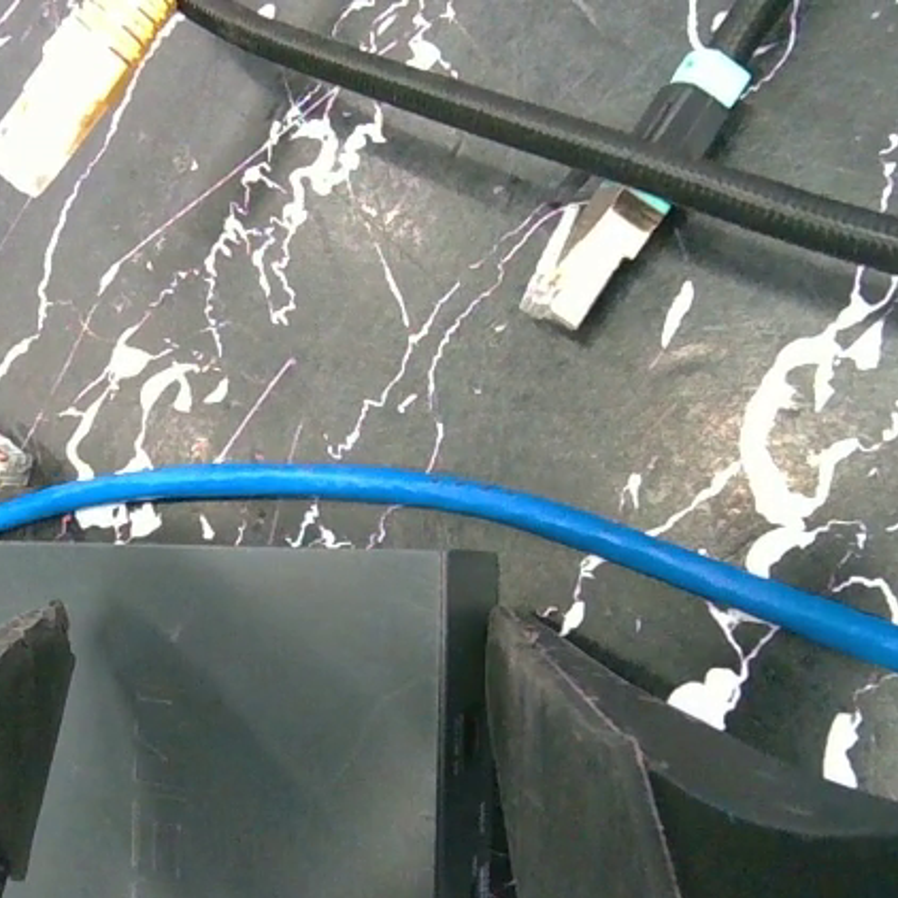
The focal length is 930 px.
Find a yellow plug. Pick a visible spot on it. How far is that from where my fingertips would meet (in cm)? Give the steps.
Where the fingertips would meet: pixel (267, 629), depth ≈ 14.9 cm
Yellow plug: pixel (67, 118), depth ≈ 16.3 cm
Ahead = object depth − fingertip depth = 16.3 − 14.9 = 1.4 cm
Right of the fingertips ≈ -3.6 cm
Down from the fingertips ≈ -8.9 cm
Total distance = √(ahead² + right² + down²) = √(1.4² + (-3.6)² + (-8.9)²) = 9.7 cm
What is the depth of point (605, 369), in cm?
14.8
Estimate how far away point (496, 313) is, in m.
0.157
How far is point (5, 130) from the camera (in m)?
0.165
